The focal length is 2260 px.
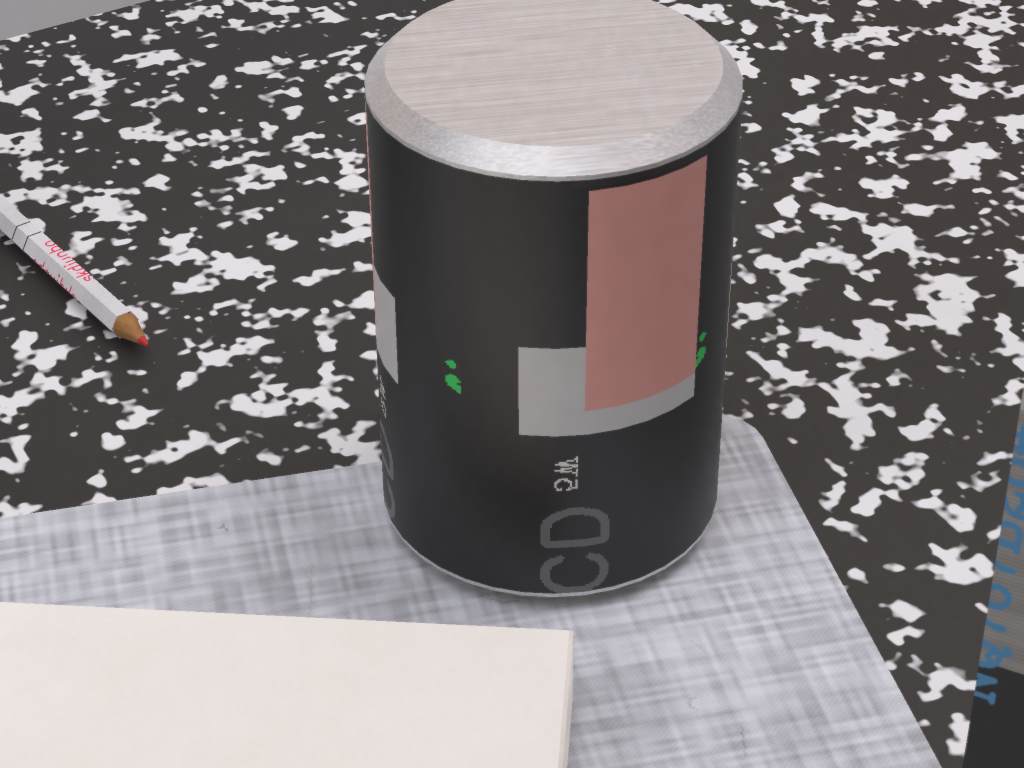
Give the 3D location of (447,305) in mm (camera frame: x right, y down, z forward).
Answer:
(-12, -15, 438)

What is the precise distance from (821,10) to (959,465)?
229mm

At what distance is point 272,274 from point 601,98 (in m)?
0.176

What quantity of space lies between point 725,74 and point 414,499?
0.365 ft

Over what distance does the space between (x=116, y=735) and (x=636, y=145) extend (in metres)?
0.145

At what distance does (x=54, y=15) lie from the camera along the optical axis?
2.984 feet

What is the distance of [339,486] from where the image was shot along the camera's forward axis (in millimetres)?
510

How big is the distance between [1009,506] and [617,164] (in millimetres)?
154

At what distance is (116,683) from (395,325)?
89mm

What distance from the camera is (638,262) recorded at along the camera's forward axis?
1.405 feet

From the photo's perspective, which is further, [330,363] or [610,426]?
[330,363]

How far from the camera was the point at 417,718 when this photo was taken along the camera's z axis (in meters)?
0.421

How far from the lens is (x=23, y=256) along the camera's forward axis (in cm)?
59.2

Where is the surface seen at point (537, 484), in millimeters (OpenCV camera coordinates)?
(5, 20, 456)

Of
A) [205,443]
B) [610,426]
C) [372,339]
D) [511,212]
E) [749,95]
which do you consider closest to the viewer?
[511,212]

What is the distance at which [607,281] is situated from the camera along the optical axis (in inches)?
16.86

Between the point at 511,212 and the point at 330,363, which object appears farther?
the point at 330,363

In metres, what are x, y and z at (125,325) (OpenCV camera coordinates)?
(-0.095, -0.014, 0.555)

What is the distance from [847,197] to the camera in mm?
614

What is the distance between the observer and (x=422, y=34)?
450mm

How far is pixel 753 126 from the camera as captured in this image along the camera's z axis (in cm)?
64.6

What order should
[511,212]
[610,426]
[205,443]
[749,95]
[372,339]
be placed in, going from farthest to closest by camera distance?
[749,95], [372,339], [205,443], [610,426], [511,212]
